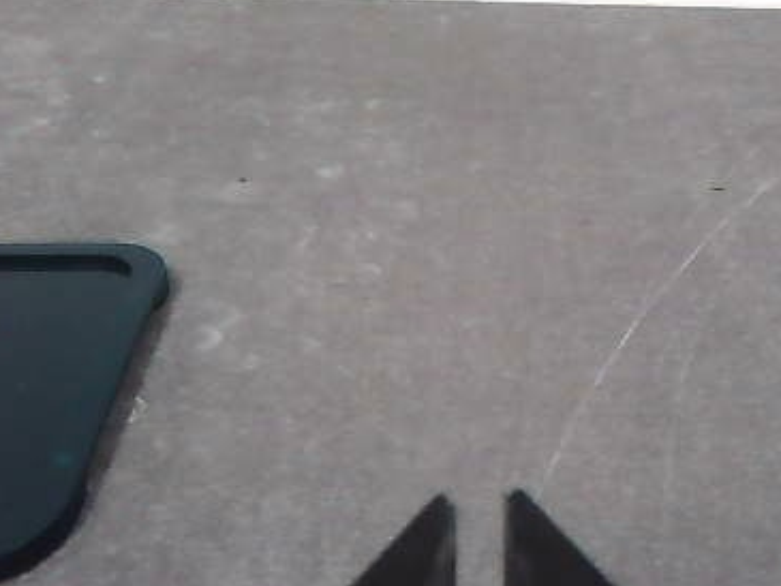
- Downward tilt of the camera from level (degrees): 34
